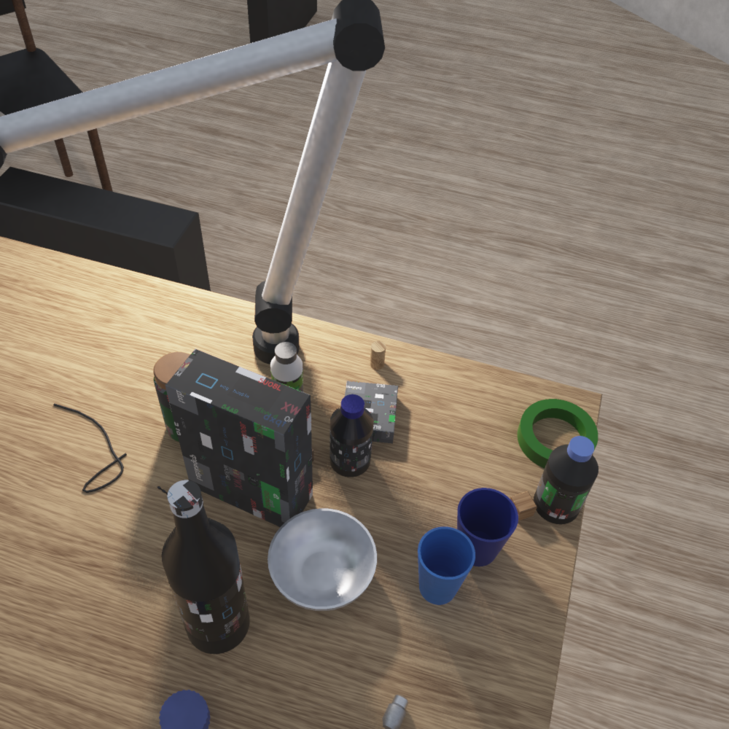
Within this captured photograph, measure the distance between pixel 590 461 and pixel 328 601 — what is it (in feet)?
1.20

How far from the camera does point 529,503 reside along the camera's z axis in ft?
3.46

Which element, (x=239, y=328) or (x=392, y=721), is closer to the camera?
(x=392, y=721)

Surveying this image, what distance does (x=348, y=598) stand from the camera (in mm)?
966

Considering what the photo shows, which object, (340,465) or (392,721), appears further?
(340,465)

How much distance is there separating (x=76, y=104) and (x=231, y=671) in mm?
673

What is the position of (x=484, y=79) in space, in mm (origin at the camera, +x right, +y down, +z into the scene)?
(488, -1158, 3254)

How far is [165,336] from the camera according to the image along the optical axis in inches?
49.19

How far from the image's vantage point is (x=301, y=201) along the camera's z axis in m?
1.00

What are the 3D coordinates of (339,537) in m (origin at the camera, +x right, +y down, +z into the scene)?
(-0.032, 0.222, 1.027)

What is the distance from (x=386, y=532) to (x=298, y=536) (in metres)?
0.12

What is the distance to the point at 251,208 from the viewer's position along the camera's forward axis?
8.806ft

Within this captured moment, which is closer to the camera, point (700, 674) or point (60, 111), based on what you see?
point (60, 111)

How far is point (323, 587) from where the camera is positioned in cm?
99.1

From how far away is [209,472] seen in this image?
1.02 metres

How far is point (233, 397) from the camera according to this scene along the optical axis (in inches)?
35.49

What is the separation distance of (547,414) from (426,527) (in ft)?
0.85
